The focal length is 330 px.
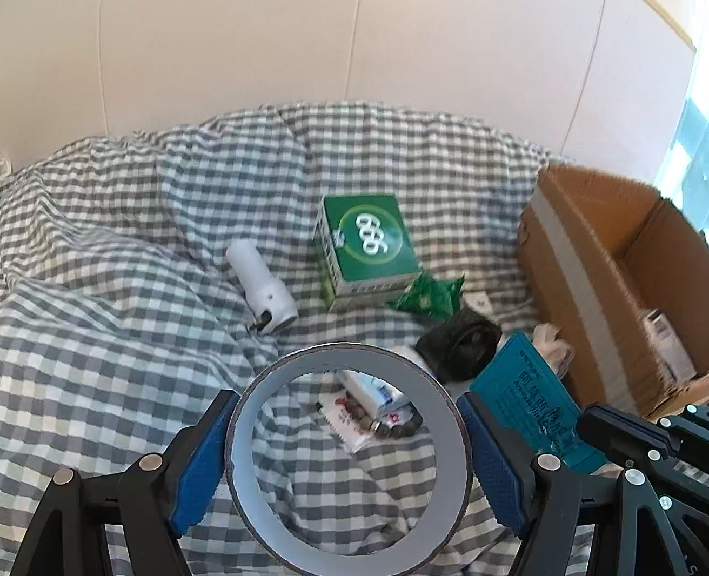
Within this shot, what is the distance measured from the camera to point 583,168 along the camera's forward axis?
0.305 m

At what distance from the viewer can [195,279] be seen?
0.981ft

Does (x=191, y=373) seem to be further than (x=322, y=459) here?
No

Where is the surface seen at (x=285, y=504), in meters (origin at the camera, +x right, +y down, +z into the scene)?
(-0.046, 0.145, 0.185)

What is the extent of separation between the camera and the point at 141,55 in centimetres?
32.6

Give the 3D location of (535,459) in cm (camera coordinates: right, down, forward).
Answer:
(4.9, 4.5, 7.2)

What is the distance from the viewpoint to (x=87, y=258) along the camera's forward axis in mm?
231

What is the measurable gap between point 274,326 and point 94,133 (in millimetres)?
480

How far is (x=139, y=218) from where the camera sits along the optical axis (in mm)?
326

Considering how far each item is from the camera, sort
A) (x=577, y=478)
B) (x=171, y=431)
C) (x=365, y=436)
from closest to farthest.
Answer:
(x=577, y=478) → (x=171, y=431) → (x=365, y=436)

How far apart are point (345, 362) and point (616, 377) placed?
23.8 cm

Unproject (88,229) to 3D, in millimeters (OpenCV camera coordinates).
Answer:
(-314, -74, 298)

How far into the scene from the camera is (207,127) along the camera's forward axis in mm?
369

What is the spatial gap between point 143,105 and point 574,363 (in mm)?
656

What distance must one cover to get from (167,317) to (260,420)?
112mm

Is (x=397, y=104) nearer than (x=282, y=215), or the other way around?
(x=282, y=215)

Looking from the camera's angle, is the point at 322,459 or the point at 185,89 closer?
the point at 322,459

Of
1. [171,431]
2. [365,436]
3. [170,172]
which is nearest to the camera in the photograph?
[171,431]

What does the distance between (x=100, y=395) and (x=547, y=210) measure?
41.8 cm

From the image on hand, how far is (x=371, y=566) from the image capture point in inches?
3.13

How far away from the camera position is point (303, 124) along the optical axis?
1.238 feet

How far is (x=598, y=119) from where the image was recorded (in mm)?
437

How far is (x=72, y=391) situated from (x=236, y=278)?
0.221m
